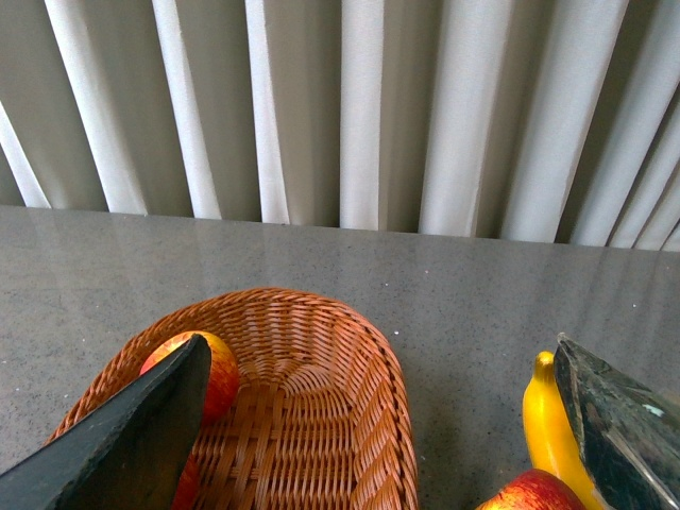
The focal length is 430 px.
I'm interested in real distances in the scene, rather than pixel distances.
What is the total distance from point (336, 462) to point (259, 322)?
6.06 inches

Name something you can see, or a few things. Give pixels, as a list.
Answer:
- sorted apple (216, 367)

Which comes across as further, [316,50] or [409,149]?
[409,149]

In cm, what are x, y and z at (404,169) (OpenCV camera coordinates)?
(9.9, -13.9, 64.5)

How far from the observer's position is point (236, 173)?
0.678 meters

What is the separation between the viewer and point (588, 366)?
0.087 metres

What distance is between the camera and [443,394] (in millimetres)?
402

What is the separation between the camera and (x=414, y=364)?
0.433 meters

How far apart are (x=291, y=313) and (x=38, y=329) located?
30.3 centimetres

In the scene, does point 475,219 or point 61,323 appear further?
point 475,219

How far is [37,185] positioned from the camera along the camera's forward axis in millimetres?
701

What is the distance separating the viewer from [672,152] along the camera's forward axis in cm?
55.9

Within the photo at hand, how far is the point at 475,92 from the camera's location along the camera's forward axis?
0.557 meters

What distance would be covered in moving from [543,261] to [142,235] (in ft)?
2.004

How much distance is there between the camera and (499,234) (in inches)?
28.13

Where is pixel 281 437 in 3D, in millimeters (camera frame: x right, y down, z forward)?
(-46, 140, 335)

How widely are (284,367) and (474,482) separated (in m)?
0.189

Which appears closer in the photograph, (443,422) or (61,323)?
(443,422)
